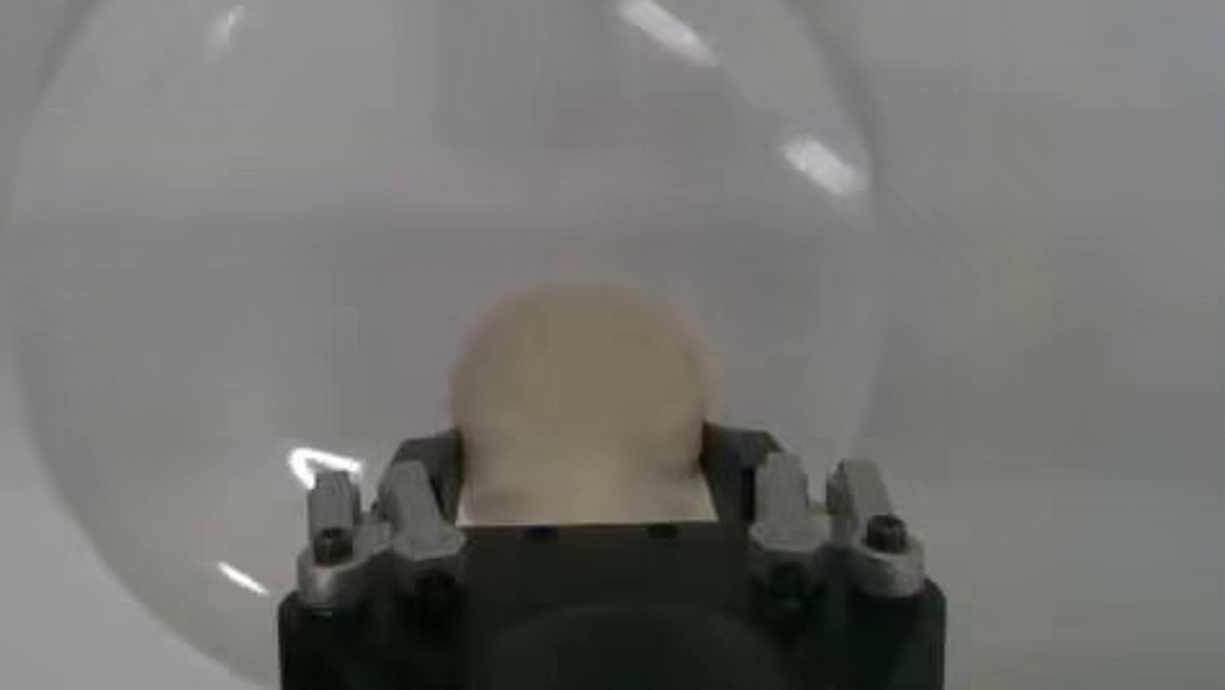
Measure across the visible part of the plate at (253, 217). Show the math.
Physical span ≈ 31.8 cm
Edge pixels: (23, 363), (830, 73)
Apparent span = √((830 - 23)² + (363 - 73)²) = 858 px
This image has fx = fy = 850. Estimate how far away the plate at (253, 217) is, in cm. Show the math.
Depth = focal length × physical span / apparent span = 850 × 31.8 / 858 = 31.5 cm
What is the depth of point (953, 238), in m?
0.354
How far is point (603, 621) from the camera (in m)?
0.136
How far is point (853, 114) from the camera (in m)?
0.352
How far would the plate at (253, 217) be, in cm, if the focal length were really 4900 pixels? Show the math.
Depth = focal length × physical span / apparent span = 4900 × 31.8 / 858 = 181.6 cm
